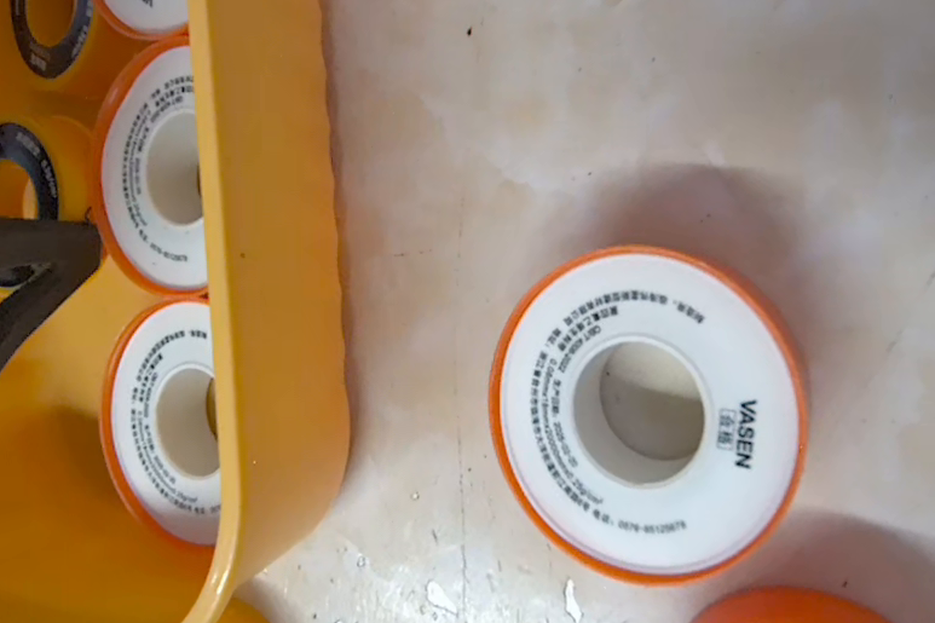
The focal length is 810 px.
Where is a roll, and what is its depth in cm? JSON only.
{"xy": [644, 391], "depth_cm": 20.8}
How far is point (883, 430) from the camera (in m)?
0.184
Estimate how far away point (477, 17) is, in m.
0.227
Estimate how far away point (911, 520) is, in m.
0.182
